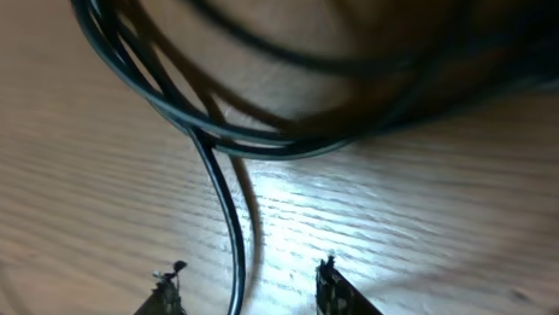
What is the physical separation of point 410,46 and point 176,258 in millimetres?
116

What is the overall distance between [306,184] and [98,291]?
0.116 m

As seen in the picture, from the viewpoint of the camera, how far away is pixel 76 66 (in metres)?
0.146

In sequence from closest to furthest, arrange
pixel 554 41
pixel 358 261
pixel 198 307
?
pixel 554 41 < pixel 358 261 < pixel 198 307

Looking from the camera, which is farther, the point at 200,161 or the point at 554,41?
the point at 200,161

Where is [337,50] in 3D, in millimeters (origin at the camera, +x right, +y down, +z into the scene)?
(17, -32, 122)

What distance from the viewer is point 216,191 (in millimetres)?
145

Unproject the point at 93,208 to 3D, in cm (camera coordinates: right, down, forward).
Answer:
(-8.1, 2.2, 16.2)

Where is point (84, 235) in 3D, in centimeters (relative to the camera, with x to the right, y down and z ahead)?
(-8.8, 3.6, 16.8)

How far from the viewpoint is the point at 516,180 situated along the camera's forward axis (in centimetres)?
11.9

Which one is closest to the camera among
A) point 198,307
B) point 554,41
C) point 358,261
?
point 554,41

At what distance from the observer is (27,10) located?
145mm

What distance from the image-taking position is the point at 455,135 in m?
0.120

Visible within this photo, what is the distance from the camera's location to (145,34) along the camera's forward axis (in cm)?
13.6

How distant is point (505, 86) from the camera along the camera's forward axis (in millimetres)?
114

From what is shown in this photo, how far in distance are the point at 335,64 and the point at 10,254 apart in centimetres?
18.3

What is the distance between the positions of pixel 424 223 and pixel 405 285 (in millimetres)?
23

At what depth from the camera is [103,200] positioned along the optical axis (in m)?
0.160

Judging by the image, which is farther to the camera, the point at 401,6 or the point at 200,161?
the point at 200,161

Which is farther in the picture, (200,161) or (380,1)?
(200,161)

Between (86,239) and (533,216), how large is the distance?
16.9 cm

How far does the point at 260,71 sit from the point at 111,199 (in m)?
0.084

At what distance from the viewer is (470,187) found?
0.123m
